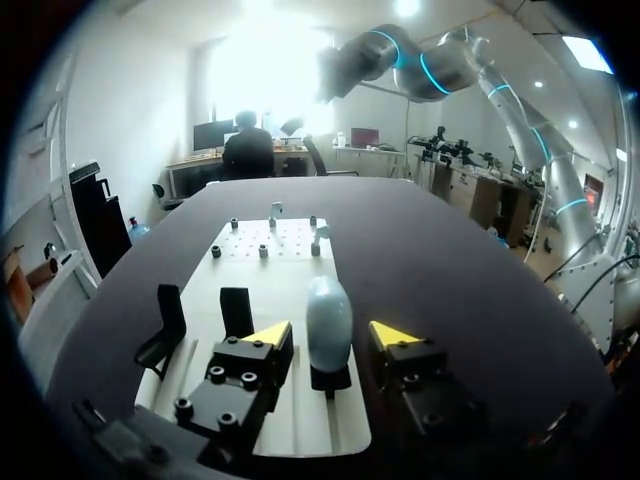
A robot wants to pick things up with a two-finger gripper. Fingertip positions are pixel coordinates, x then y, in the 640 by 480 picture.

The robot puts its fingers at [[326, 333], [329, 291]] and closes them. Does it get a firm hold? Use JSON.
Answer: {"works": false, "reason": "finger_hits_object"}

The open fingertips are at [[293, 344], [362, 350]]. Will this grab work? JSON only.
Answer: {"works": true}

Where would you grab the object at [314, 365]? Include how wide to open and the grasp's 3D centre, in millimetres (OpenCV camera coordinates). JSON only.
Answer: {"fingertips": [[288, 340], [368, 341]], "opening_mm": 45, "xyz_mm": [0, 53, 106]}

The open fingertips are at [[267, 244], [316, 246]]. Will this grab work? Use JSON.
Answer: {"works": false, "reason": "finger_hits_object"}

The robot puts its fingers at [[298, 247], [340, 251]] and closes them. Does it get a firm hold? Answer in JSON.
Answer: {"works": true}

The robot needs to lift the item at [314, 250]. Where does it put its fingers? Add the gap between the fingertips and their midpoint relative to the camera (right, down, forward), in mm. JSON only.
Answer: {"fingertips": [[294, 248], [344, 249]], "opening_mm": 57, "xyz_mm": [-11, 4, 235]}

